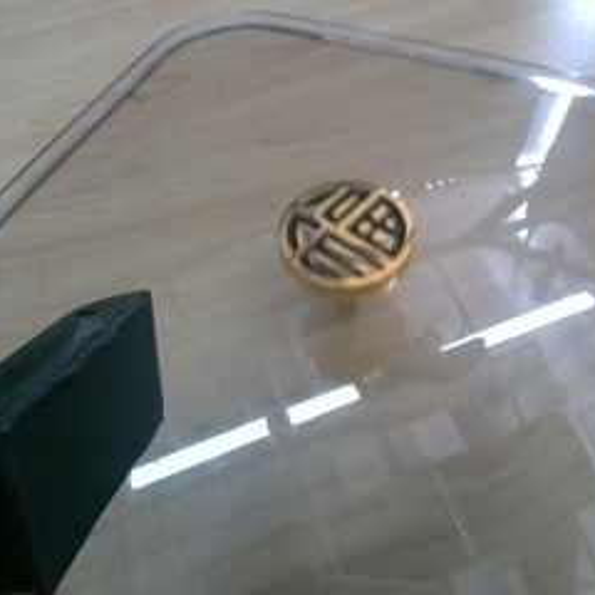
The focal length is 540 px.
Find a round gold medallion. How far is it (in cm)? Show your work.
Pixel: (345, 226)
Endpoints: (281, 240), (412, 240)
Size in pixels = 412 - 281 = 131 px
True size: about 3.1 cm
Distance = focal length * true size / size in pixels = 540 * 3.1 / 131 = 12.8 cm
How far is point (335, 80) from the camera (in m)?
0.215
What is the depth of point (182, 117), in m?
0.205
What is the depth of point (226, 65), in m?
0.222
